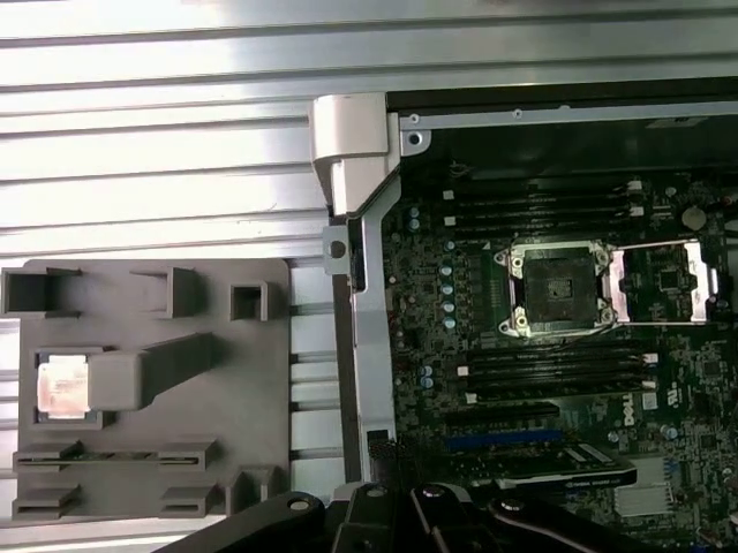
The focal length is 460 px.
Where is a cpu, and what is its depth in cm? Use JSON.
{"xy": [65, 384], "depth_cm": 35.4}
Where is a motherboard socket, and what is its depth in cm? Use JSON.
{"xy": [559, 289], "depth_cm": 36.3}
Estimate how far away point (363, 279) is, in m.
0.23
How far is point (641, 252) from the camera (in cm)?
36.9
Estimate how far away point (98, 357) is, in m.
0.23
